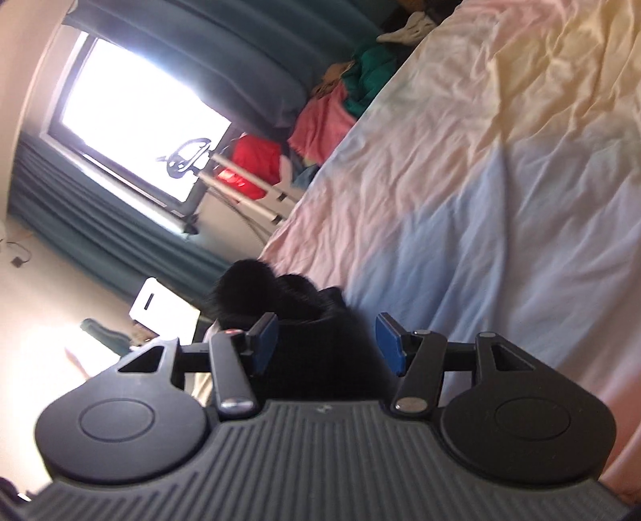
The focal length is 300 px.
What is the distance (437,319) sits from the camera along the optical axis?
245 millimetres

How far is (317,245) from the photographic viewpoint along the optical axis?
21.22 inches

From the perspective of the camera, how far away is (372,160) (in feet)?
1.671

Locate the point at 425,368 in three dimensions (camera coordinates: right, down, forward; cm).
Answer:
(2.7, 3.1, 7.3)

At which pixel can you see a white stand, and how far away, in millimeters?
(250, 203), 1238 millimeters

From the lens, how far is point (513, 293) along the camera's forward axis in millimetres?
191

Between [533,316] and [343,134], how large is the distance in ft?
3.759

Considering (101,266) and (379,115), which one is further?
(101,266)

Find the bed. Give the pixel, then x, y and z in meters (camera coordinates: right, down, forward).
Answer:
[501, 180], at (0.166, -0.068, 0.245)

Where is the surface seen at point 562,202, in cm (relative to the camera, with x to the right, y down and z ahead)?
(18.6, -3.9, 17.9)

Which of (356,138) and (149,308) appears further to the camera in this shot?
(149,308)

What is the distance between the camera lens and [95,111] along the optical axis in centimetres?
138.6

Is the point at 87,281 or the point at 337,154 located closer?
the point at 337,154

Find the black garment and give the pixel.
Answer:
(321, 333)

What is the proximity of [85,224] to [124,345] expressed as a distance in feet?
2.934

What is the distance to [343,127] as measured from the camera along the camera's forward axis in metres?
1.183

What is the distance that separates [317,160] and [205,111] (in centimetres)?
81.6

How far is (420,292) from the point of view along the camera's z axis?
0.281 meters

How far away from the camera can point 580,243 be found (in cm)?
15.5

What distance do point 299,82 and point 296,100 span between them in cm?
11.6

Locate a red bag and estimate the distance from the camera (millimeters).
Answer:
(257,160), 1320 millimeters
